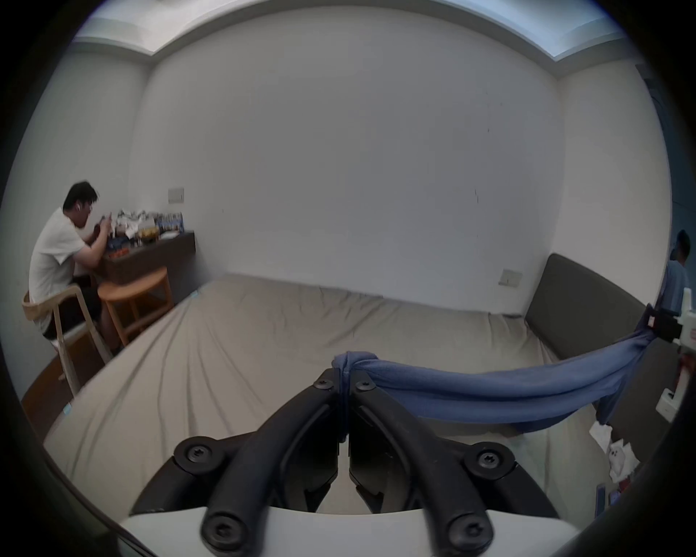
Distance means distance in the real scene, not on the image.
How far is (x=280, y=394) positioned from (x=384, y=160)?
1.022 meters

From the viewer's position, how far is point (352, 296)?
42.48 inches

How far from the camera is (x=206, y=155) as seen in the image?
0.891 m

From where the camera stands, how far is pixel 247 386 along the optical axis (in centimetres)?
48.6

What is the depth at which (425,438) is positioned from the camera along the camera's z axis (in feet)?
0.165

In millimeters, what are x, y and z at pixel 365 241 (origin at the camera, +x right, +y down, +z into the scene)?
(84, -191, 1027)

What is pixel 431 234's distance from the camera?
0.979 meters

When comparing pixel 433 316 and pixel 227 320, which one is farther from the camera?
pixel 433 316

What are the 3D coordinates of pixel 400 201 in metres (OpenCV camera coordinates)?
(0.252, -0.380, 0.935)

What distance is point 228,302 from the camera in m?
0.851

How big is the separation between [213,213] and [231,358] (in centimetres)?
91.1

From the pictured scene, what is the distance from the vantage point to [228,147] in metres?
0.876

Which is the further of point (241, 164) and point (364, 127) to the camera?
point (241, 164)

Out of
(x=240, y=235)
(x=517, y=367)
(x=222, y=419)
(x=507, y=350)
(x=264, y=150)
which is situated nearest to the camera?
(x=222, y=419)

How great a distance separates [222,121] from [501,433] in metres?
1.864

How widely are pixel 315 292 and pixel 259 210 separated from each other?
0.537 m

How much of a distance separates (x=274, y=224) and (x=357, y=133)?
2.055ft

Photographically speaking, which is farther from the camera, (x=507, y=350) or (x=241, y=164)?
(x=241, y=164)

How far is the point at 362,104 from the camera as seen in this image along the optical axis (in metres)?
0.765

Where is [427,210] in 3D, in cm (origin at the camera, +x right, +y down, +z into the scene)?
(38.9, -34.3, 93.8)

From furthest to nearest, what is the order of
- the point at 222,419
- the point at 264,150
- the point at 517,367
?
the point at 264,150 > the point at 517,367 > the point at 222,419

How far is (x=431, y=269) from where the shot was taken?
104.9 centimetres

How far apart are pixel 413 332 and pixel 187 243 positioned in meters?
1.405
